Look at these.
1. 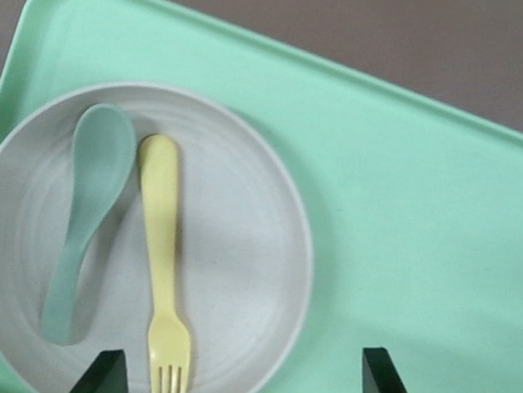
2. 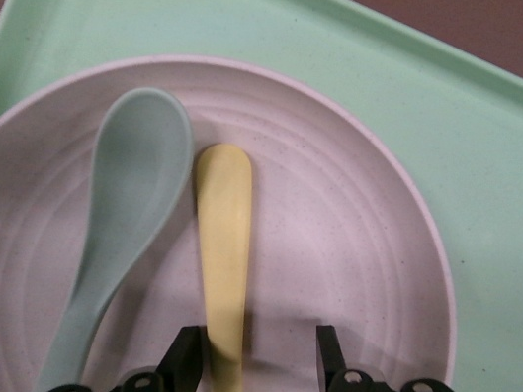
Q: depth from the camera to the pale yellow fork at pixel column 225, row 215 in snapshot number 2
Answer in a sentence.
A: The pale yellow fork at pixel column 225, row 215 in snapshot number 2 is at a depth of 14.7 centimetres.
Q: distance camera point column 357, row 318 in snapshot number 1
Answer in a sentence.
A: The distance from the camera to point column 357, row 318 in snapshot number 1 is 29.3 centimetres.
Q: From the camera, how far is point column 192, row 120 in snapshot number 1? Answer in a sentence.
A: Point column 192, row 120 in snapshot number 1 is at a depth of 27.9 centimetres.
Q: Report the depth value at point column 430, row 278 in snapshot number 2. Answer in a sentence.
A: The distance between the lens and point column 430, row 278 in snapshot number 2 is 13.8 centimetres.
